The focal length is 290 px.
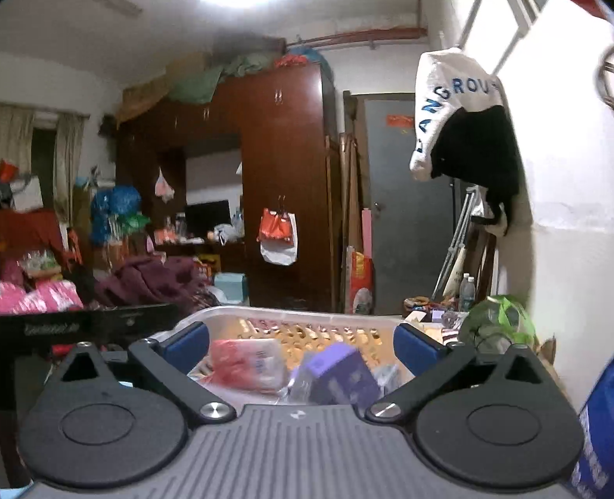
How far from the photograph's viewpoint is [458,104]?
3.066ft

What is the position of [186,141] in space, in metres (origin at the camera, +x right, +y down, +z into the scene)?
(-1.228, -1.117, 2.666)

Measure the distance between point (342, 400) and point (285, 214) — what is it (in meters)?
2.299

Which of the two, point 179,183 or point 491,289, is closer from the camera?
point 491,289

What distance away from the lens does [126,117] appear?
9.446ft

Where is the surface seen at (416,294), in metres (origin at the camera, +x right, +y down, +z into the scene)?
(1.000, 0.410, 2.511)

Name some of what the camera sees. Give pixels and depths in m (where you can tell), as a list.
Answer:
- red packet (244, 364): 0.275 m
- white basket (306, 317): 0.357 m
- purple box (341, 376)
- hanging white bag (450, 109): 0.913 m

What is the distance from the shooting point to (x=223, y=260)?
8.924 ft

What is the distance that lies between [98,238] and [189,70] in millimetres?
2146

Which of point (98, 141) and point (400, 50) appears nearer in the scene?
point (400, 50)

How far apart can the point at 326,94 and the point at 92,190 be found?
2851 mm

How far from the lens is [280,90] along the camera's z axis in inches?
91.27

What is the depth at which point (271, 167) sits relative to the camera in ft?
7.996

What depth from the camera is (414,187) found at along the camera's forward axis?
2432 mm

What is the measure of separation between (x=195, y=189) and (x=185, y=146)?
60.2cm

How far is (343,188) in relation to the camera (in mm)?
2599

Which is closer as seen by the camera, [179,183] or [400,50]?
[400,50]

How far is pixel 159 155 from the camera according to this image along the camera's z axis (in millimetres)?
2864
